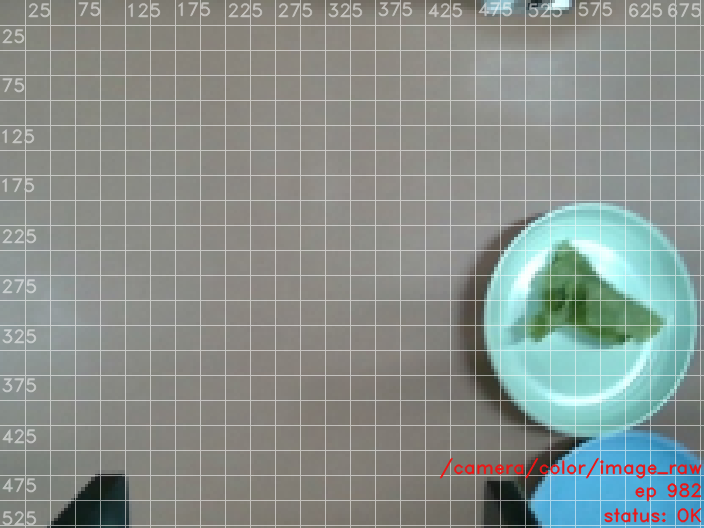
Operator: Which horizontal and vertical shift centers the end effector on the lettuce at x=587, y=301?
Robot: To line the gripper up with the lettuce at x=587, y=301, it should move 21.2 cm right and 1.4 cm up.
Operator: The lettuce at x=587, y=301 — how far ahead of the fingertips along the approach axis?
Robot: Measured along the approach axis, the fingertips are short of the lettuce at x=587, y=301 by 34.0 cm.
